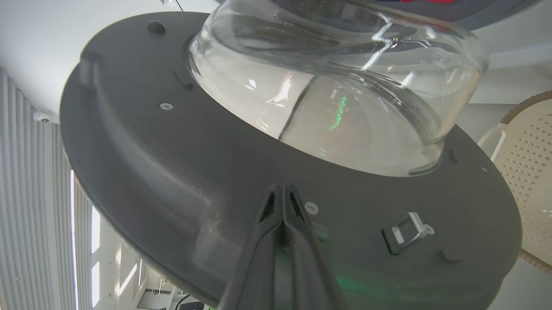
**Question:** Is the spot at pixel <508, 99> less than 30in from the camera?
(a) Yes
(b) No
**Answer:** a

**Question:** Tell me how far into the scene the spot at pixel <498, 115> sits, measured from the camera.
(a) 76.4in
(b) 32.4in
(c) 49.7in
(d) 21.1in
**Answer:** d

**Question:** How far from the camera would you say the spot at pixel <508, 115> is?
(a) 7.8in
(b) 19.9in
(c) 12.4in
**Answer:** b

**Question:** Compute the depth difference, the spot at pixel <480, 139> minus the spot at pixel <497, 19>.
(a) 31.0in
(b) 13.4in
(c) 8.8in
(d) 20.4in
**Answer:** b

**Question:** how far between the spot at pixel <508, 115> and the spot at pixel <508, 99>
(a) 5.7in
(b) 8.6in
**Answer:** a

**Question:** Camera-to-spot at pixel <507, 74> range?
(a) 75.6in
(b) 22.4in
(c) 12.2in
(d) 41.1in
**Answer:** c

**Question:** How far do you reckon the spot at pixel <498, 115> is from the spot at pixel <480, 139>?
(a) 1.3in
(b) 2.9in
**Answer:** b

